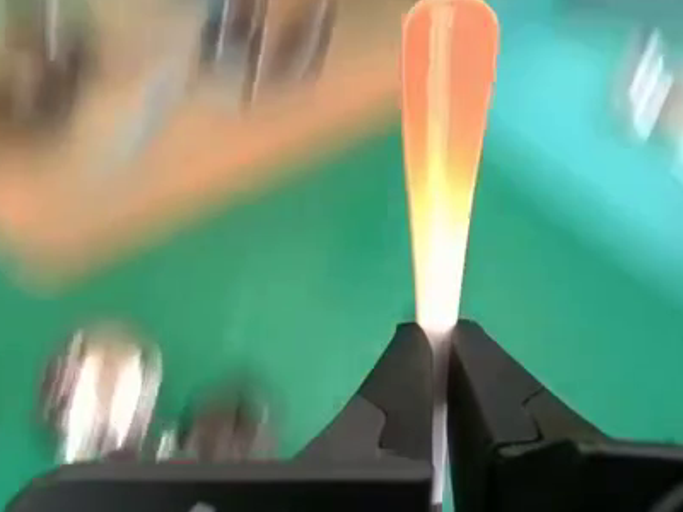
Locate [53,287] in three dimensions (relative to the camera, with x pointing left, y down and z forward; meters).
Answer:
(0.128, 0.014, 0.252)

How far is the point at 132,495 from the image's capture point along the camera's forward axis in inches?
1.40

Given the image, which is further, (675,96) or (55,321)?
(675,96)

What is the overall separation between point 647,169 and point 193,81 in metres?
0.281

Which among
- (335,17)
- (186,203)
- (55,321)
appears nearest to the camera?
(55,321)

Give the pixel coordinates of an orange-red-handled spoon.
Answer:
[446, 99]

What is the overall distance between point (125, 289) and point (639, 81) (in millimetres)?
362

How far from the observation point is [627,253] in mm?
301

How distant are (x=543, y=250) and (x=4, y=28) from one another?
32.9cm

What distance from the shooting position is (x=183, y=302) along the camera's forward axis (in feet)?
0.838

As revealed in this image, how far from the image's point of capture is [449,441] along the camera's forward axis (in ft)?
0.269

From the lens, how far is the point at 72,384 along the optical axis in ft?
0.709

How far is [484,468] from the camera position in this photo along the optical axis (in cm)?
6.6

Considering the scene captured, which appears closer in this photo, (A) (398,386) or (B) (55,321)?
(A) (398,386)

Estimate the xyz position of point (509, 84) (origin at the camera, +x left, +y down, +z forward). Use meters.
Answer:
(-0.112, -0.114, 0.362)

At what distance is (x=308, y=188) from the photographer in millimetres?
300

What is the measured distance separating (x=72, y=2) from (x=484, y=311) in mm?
307

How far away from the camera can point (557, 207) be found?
31.5cm
